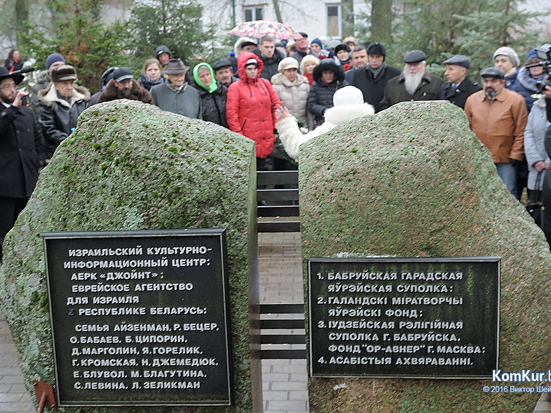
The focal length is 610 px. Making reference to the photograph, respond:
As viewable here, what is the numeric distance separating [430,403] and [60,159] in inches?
86.3

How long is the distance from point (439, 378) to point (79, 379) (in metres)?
1.76

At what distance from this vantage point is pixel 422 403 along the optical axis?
2.98 m

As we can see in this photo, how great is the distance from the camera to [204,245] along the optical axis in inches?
114

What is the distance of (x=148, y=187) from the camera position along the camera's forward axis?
9.79 ft

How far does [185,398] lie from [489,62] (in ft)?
30.3

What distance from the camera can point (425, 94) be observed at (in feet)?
25.5

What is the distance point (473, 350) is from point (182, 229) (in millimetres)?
1497

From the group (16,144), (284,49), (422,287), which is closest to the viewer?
(422,287)

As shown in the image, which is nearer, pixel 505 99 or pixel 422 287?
pixel 422 287

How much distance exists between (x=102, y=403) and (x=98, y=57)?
785 centimetres

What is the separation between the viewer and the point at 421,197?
2.89 metres

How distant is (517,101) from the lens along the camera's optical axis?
7014 millimetres

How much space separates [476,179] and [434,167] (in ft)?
0.82

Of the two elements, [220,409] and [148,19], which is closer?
[220,409]

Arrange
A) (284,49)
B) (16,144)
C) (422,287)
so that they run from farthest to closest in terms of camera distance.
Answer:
(284,49) → (16,144) → (422,287)

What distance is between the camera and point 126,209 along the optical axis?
2991 mm

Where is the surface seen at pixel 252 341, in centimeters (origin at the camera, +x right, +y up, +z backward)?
(-12, -69, -312)

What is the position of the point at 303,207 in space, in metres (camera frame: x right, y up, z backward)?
(0.14, -0.01, -2.96)

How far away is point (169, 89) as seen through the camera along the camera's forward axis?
7708 mm

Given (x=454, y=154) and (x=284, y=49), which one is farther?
(x=284, y=49)

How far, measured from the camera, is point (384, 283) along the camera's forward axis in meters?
2.90

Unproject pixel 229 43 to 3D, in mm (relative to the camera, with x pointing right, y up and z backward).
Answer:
(-1325, 4711, -17685)
